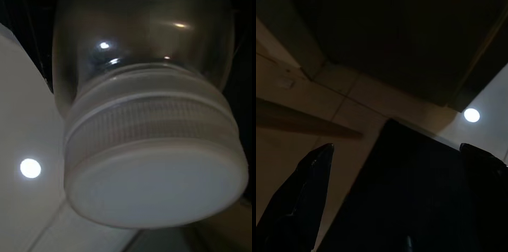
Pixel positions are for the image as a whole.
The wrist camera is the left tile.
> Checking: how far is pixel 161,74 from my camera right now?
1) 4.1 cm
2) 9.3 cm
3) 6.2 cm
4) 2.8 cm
3
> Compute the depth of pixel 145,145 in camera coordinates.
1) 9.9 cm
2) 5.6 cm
2
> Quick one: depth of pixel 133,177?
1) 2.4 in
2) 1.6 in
1
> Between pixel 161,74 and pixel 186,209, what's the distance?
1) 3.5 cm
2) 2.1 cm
1
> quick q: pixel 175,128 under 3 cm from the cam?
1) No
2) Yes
1
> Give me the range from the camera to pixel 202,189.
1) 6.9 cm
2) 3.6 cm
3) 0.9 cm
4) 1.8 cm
1
